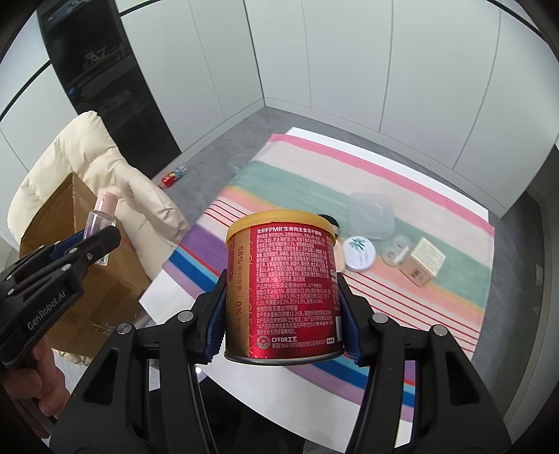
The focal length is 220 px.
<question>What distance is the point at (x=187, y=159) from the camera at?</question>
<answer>It's about 125.9 centimeters away.</answer>
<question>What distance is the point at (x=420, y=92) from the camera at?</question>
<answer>It's about 70.3 centimeters away.</answer>
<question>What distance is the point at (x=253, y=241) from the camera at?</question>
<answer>It's about 8.8 centimeters away.</answer>
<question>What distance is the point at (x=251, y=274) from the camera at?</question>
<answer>It's about 8.3 centimeters away.</answer>
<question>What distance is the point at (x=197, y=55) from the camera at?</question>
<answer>It's about 87.2 centimeters away.</answer>
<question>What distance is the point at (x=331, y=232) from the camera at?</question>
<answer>It's about 10.0 centimeters away.</answer>
